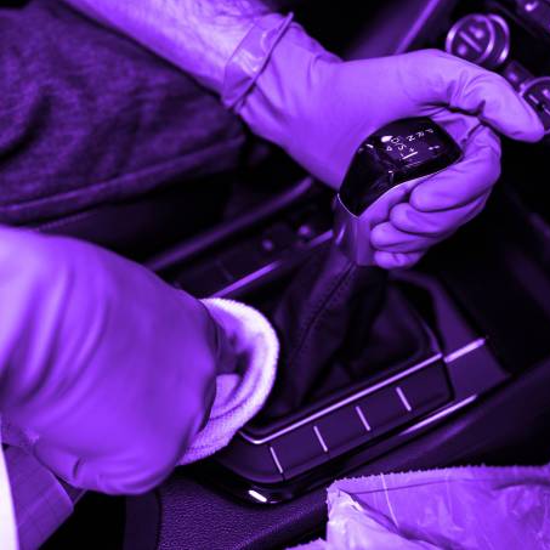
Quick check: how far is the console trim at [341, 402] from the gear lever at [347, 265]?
7.7cm
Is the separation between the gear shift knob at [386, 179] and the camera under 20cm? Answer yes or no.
No
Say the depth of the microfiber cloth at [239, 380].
45.3cm
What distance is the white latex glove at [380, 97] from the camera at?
51.1cm
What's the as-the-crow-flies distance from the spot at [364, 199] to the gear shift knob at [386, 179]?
1.6cm
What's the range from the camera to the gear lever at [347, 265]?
48.0cm
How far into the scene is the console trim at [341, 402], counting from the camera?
49.1cm
